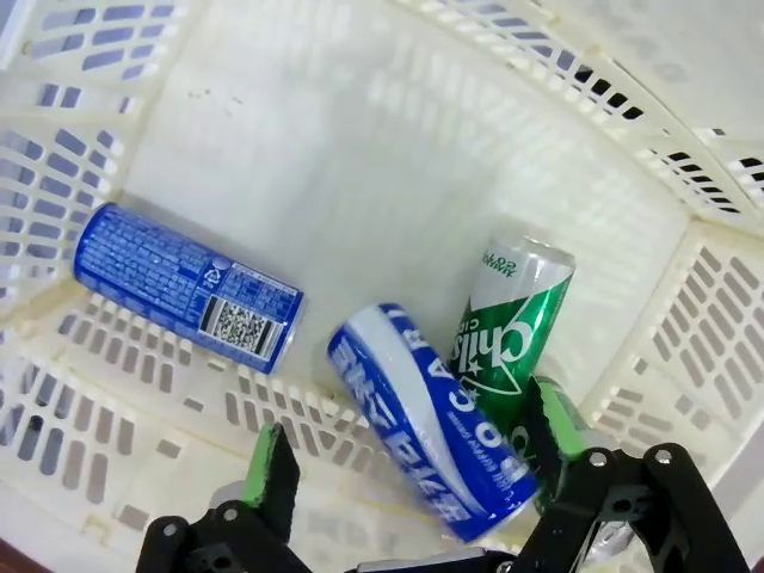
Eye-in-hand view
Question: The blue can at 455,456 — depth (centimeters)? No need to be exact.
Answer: 20 centimeters

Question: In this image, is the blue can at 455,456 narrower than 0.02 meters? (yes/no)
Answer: No

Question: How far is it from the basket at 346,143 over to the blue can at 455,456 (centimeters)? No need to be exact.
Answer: 18 centimeters

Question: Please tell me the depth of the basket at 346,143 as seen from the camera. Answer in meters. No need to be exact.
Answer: 0.23 meters

